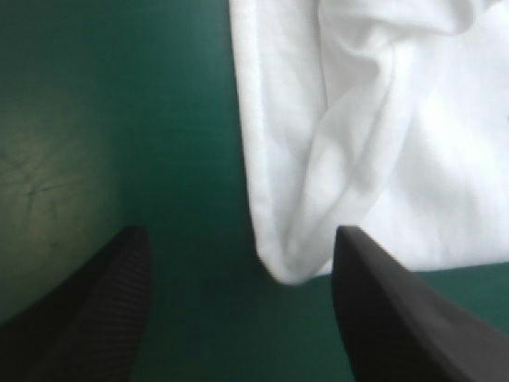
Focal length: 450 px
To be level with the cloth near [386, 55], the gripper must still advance 3.8 cm.
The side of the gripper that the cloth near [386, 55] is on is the right.
